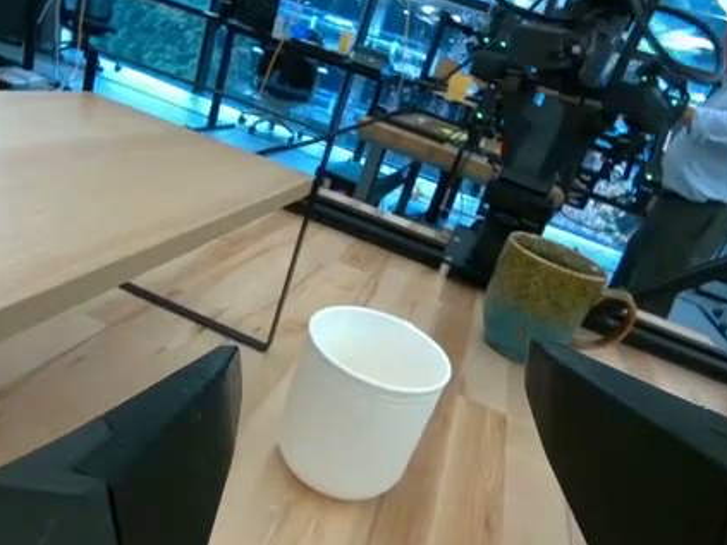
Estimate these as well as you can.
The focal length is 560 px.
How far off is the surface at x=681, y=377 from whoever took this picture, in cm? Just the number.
70.2
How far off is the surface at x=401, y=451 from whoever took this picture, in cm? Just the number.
31.9
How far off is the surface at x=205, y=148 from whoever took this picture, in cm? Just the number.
37.8
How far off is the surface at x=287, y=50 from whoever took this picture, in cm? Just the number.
345.1
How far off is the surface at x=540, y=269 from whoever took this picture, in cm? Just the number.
54.8
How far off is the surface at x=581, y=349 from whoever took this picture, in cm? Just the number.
65.0
